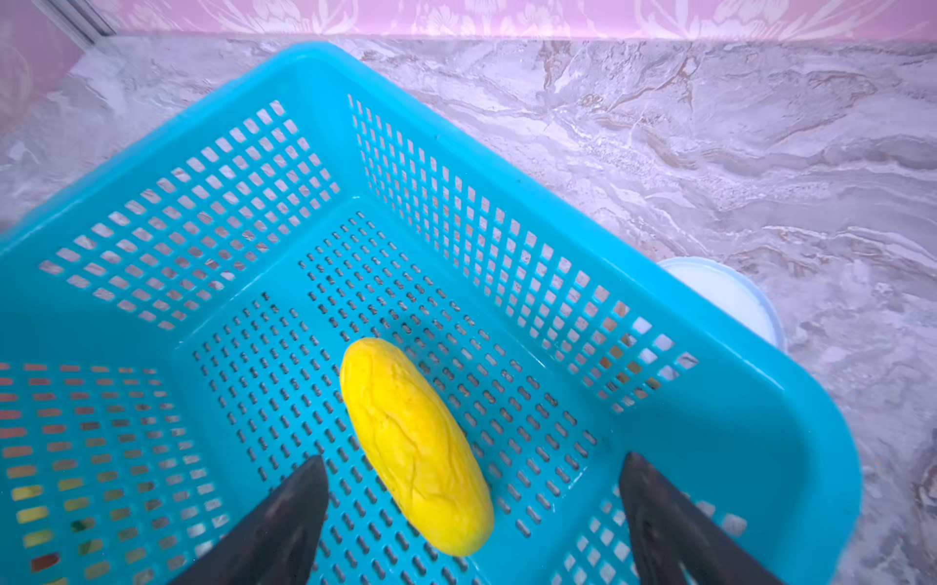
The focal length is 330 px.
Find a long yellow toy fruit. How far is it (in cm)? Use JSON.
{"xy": [413, 445], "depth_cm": 16.9}
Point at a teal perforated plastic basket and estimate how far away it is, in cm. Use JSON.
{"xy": [304, 55], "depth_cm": 21.9}
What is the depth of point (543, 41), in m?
0.368
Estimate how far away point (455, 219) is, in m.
0.212
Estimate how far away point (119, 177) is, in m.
0.193
